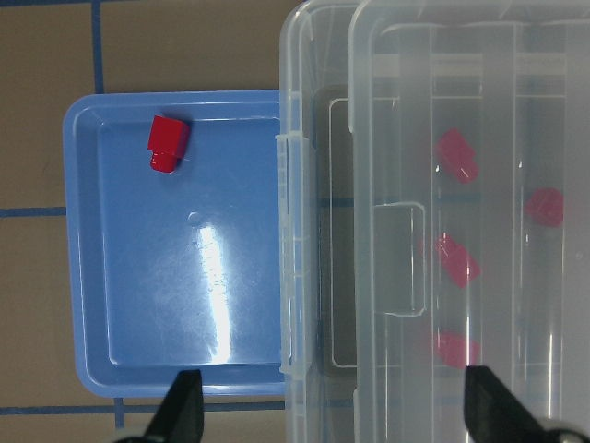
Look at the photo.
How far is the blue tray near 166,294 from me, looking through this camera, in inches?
19.6
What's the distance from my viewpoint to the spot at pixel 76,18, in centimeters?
48.2
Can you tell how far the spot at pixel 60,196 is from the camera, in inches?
19.4
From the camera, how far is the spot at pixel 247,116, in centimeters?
47.7
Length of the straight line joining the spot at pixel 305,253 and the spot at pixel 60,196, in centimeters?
32.7
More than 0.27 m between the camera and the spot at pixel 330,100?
yep
